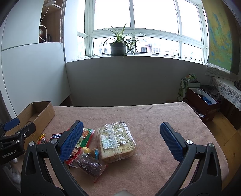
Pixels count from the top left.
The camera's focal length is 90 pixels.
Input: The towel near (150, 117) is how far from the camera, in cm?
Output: 31.3 cm
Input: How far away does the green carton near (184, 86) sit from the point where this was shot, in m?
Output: 0.716 m
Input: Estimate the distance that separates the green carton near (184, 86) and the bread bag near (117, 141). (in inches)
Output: 32.3 in
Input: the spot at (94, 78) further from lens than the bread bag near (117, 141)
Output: yes
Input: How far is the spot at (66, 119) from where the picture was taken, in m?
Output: 0.307 m
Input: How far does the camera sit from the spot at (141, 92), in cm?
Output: 83.5 cm
